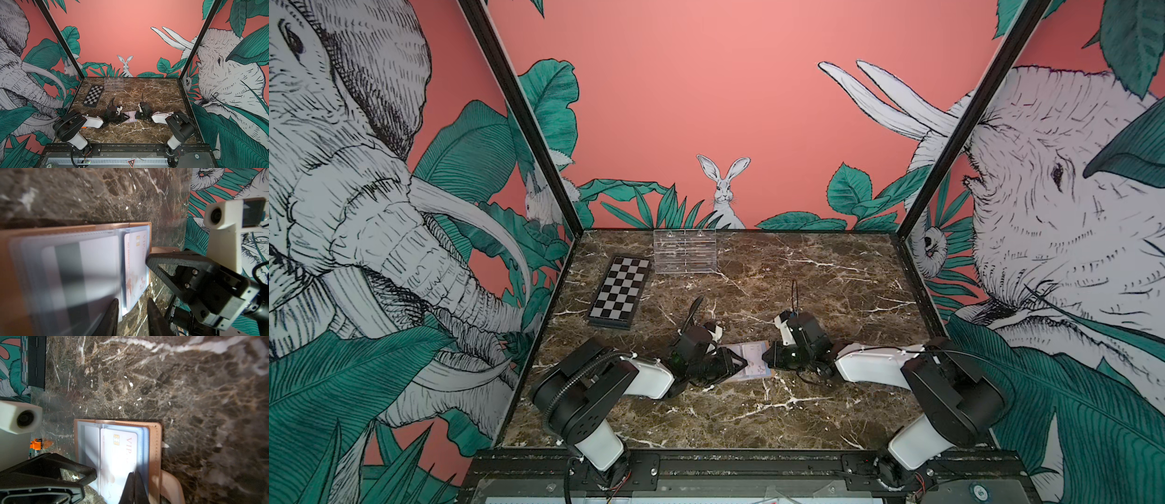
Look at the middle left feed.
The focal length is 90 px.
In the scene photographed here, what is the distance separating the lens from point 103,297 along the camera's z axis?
8.2cm

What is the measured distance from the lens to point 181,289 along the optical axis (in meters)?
0.136

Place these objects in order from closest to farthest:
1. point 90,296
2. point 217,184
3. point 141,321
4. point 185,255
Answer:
point 90,296
point 185,255
point 141,321
point 217,184

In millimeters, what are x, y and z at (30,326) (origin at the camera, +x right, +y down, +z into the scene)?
(-54, 39, 50)

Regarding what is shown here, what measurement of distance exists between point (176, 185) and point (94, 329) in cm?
33.6

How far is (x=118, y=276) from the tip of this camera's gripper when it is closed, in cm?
2.8

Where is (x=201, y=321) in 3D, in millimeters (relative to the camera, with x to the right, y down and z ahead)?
(83, 80, 112)

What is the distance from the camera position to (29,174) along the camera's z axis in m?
0.046

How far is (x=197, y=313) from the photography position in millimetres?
118

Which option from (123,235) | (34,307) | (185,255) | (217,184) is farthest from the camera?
(217,184)

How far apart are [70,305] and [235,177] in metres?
0.764

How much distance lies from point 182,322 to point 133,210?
416mm

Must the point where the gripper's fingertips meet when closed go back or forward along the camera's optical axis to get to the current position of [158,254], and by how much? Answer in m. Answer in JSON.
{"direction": "forward", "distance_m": 0.048}

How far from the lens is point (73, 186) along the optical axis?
6.2 centimetres

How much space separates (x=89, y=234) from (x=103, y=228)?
0.015 metres

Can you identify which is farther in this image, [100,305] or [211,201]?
[211,201]

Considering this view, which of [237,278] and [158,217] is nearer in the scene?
[237,278]

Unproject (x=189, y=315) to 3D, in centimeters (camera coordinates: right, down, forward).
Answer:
(21.1, 22.9, 34.6)

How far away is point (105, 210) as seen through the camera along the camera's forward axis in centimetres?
8.4

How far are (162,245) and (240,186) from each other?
57.0 centimetres

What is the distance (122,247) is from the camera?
0.094 metres

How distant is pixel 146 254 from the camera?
142mm

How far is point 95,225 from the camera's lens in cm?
7.6

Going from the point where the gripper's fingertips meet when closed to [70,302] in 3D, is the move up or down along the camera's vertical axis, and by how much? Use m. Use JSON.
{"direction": "up", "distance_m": 0.019}

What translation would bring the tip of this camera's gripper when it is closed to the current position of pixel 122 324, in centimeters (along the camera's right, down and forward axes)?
(-1.2, 4.4, 3.3)

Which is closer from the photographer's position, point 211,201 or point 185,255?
point 185,255

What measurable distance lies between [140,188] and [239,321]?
809mm
